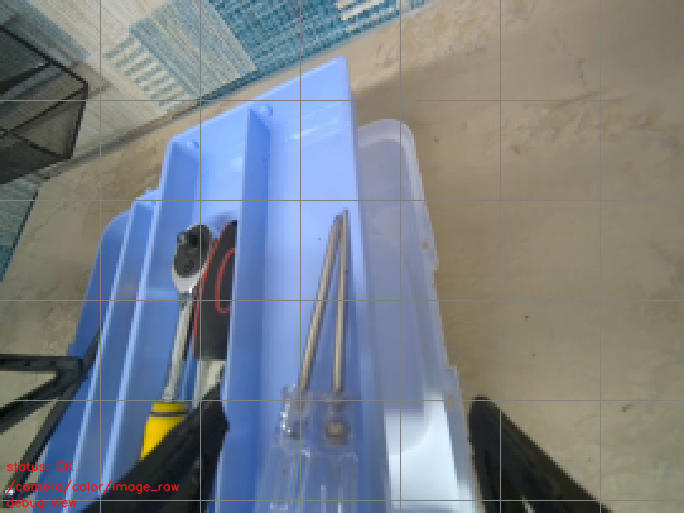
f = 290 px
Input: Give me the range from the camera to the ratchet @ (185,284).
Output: 14.9 centimeters.
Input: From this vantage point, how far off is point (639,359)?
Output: 15.8 centimeters.
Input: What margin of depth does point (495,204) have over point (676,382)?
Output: 6.6 centimeters.
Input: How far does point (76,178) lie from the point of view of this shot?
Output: 57.5 centimeters.
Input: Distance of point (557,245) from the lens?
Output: 19.0 centimeters.
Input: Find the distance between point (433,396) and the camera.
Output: 19.1 centimeters.
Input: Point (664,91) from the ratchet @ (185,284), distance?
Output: 32.2 centimeters.
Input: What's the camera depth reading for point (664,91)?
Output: 19.0 centimeters.
